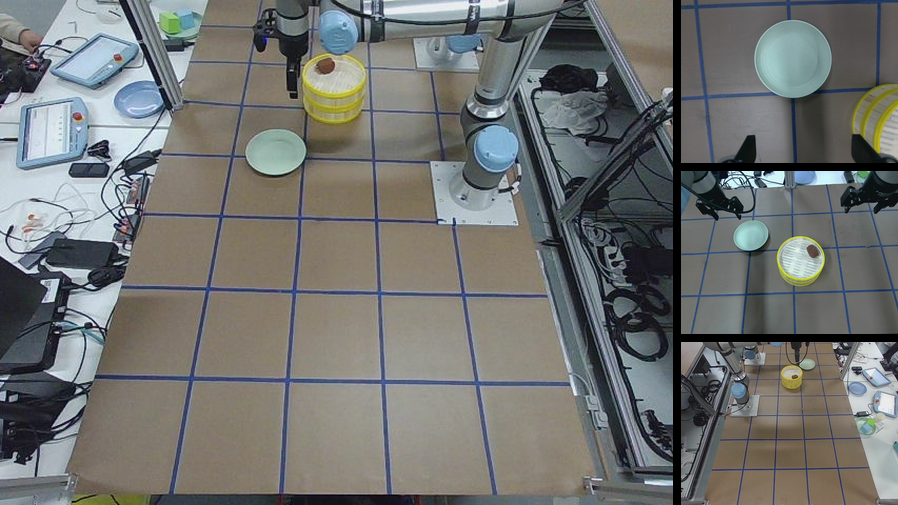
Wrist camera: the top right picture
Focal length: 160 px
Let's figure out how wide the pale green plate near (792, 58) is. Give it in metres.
0.20 metres
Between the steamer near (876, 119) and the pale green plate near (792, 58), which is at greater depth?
the pale green plate
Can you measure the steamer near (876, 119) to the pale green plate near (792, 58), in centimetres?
25 centimetres
